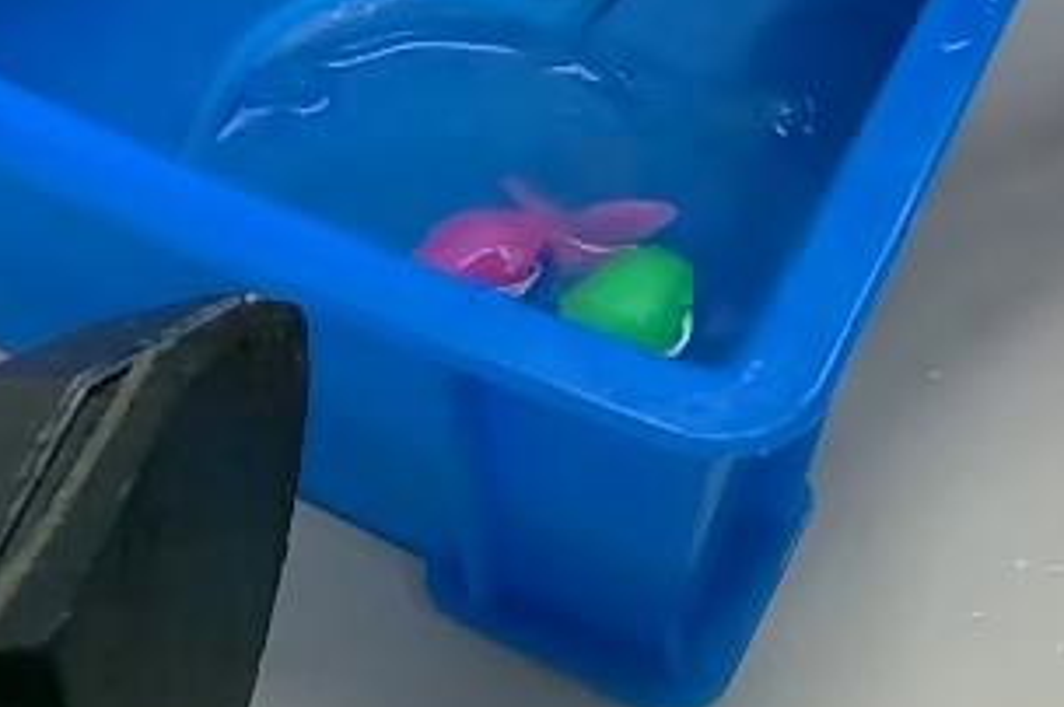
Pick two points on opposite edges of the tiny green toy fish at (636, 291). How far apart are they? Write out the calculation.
Physical size ≈ 1.8 cm
Endpoints: (591, 274), (692, 313)
Size in the image = √((692 - 591)² + (313 - 274)²) = 108 px
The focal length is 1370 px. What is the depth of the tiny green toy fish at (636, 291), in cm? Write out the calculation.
Depth = focal length · physical size / size in the image = 1370 · 1.8 / 108 = 22.8 cm
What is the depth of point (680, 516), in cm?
16.6
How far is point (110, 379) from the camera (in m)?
0.072
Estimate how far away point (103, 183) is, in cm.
15.4
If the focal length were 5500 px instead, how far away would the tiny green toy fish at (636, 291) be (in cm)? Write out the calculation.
Depth = focal length · physical size / size in the image = 5500 · 1.8 / 108 = 91.7 cm
